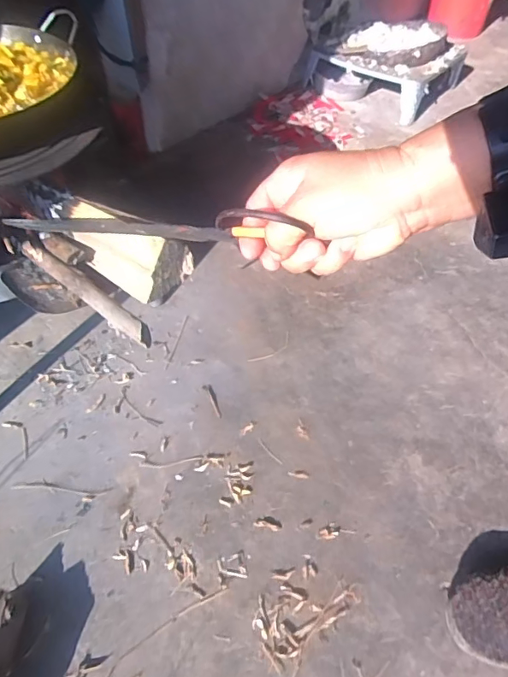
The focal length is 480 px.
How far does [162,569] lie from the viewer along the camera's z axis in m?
0.718

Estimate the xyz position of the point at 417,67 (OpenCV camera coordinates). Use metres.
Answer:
(0.597, -0.986, 1.753)

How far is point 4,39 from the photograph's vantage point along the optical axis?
0.735 m

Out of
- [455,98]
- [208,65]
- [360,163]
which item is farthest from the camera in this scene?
[455,98]

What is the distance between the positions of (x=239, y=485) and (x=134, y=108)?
1132mm

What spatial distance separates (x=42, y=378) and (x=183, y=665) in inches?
22.35

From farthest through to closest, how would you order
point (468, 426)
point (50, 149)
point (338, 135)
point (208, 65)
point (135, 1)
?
point (338, 135), point (208, 65), point (135, 1), point (468, 426), point (50, 149)

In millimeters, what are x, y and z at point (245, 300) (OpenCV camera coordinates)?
(-21, -88, 1107)

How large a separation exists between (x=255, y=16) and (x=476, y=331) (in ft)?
4.142

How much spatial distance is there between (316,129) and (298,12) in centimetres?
46.3

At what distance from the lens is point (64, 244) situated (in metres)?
0.656

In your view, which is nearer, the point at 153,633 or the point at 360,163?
the point at 360,163

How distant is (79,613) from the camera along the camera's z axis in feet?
2.241

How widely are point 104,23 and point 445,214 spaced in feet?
4.351

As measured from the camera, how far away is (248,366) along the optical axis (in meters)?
0.973

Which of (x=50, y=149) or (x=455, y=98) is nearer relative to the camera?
(x=50, y=149)

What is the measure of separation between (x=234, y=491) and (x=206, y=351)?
0.308 metres

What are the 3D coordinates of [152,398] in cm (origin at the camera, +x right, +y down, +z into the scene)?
(-19.4, 11.6, 92.3)

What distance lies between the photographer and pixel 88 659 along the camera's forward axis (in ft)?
2.128

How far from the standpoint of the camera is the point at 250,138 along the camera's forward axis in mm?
1605

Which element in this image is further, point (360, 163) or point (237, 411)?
point (237, 411)

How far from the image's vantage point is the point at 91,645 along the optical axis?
2.160ft

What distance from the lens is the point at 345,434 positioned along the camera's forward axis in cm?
88.6
